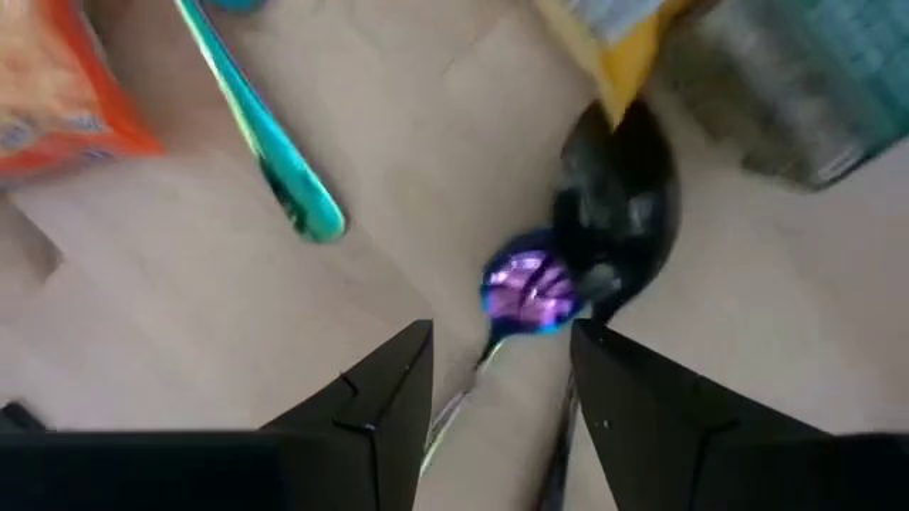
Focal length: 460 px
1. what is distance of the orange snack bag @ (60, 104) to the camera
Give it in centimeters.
Approximately 11.7 cm
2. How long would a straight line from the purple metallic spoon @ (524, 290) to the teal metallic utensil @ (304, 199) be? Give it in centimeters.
Approximately 7.2 cm
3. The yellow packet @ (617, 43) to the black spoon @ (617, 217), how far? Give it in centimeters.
Approximately 4.5 cm
